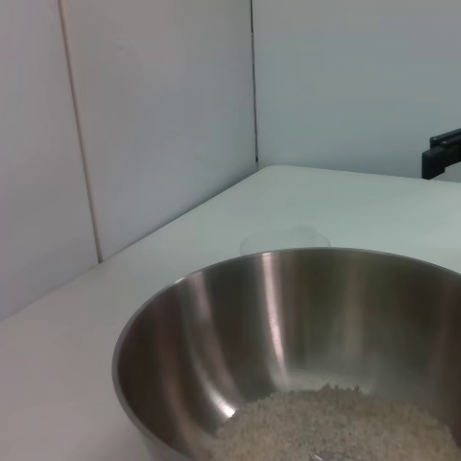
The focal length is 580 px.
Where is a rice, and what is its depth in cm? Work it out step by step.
Position in the image: (339, 427)
Opposite edges: (224, 424), (445, 424)
Apparent span = 445 - 224 = 221 px
Physical span: about 13.3 cm
Distance = focal length * physical span / apparent span = 580 * 13.3 / 221 = 34.9 cm
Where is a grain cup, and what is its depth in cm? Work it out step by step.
Position in the image: (284, 237)
Opposite edges: (241, 243), (323, 234)
Apparent span = sqrt((323 - 241)^2 + (243 - 234)^2) = 82 px
Physical span: about 9.3 cm
Distance = focal length * physical span / apparent span = 580 * 9.3 / 82 = 65.8 cm
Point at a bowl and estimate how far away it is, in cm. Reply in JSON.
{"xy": [267, 298], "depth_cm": 40.1}
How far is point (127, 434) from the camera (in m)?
0.368
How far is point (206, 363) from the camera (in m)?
0.370
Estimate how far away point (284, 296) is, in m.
0.405
